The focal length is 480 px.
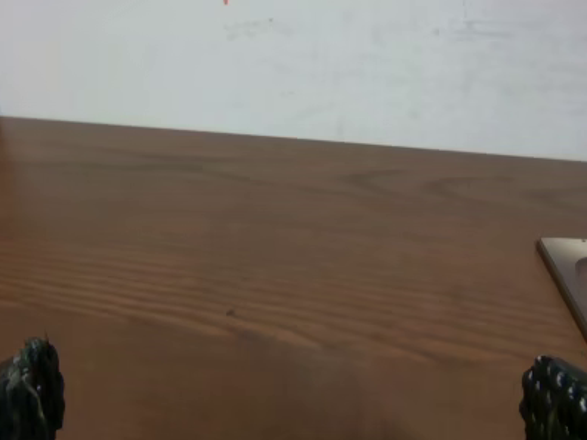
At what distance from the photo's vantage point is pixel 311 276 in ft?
1.268

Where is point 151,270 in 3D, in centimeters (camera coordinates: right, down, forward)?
(-11.5, 4.1, 39.1)

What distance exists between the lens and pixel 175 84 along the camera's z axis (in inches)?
24.36

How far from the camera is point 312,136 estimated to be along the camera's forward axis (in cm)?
62.1

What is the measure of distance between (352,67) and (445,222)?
22.7cm

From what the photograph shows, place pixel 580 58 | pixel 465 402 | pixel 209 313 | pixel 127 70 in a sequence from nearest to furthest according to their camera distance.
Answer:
1. pixel 465 402
2. pixel 209 313
3. pixel 580 58
4. pixel 127 70

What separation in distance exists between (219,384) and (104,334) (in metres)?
0.094

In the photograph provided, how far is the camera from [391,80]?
566mm

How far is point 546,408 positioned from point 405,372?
22.8 centimetres

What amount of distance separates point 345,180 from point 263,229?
0.128 metres

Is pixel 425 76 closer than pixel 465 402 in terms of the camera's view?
No

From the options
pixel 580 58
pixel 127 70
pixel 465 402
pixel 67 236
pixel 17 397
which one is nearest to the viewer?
pixel 17 397

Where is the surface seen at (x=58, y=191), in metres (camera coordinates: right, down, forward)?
(-0.245, -0.030, 0.502)

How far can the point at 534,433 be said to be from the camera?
91mm

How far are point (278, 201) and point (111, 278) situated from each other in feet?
0.585

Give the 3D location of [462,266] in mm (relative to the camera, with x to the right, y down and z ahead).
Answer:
(140, 39, 397)

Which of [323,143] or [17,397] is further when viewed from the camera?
[323,143]

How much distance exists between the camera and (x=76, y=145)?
0.603 m

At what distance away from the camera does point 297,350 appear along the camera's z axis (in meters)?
0.319

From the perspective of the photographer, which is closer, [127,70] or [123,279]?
[123,279]

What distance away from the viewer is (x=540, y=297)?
0.365m

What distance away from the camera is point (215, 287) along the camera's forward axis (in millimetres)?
373

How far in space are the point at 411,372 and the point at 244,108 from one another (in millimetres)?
419
